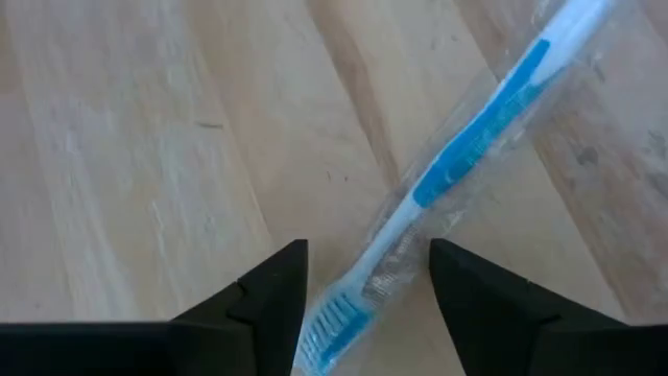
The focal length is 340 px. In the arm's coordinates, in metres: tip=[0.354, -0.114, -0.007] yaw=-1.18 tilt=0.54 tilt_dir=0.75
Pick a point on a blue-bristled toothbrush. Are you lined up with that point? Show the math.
Blue-bristled toothbrush: pixel (339, 318)
Spot straight below the gripper: (368, 250)
Error right in the image ≈ -0.010 m
Error up in the image ≈ -0.021 m
Image right, in the arm's axes = (cos(yaw), sin(yaw)) = (cos(-1.18), sin(-1.18)) = (0.381, -0.925)
Image up, in the arm's axes = (-sin(yaw), cos(yaw)) = (0.925, 0.381)
Move = error right × image right + error up × image up = -0.010 × (0.381, -0.925) + (-0.021) × (0.925, 0.381) = (-0.023, 0.001) m
Goal = tip + move = (0.354, -0.114) + (-0.023, 0.001) = (0.331, -0.113) m
Length of the move = √((-0.023)² + 0.001²) = 0.023 m
Lined up (within 0.02 m)? 0.023 ≥ 0.02, so no
